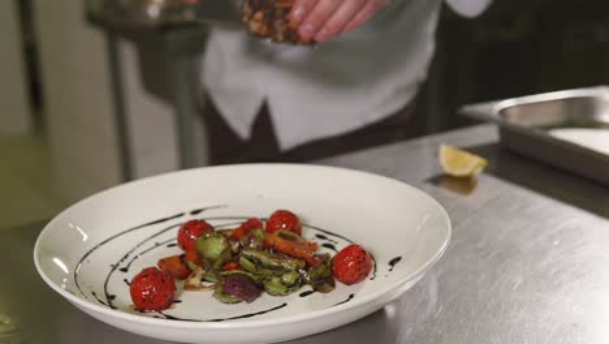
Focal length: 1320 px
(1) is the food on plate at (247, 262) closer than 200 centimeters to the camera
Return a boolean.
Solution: true
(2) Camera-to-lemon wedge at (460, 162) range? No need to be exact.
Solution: 132 centimeters
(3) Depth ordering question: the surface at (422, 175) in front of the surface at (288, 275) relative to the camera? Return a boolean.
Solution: false
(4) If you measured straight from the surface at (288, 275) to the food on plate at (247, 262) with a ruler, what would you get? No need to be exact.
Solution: 4 centimeters
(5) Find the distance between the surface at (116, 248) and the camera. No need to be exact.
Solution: 112 centimeters
